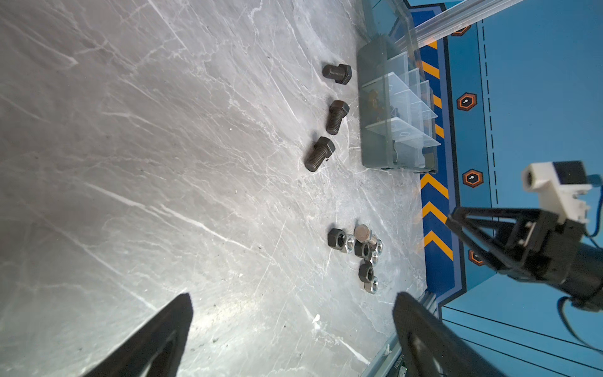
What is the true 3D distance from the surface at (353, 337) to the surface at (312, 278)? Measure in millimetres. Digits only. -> 138
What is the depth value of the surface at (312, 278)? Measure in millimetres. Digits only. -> 256
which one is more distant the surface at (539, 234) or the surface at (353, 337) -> surface at (353, 337)
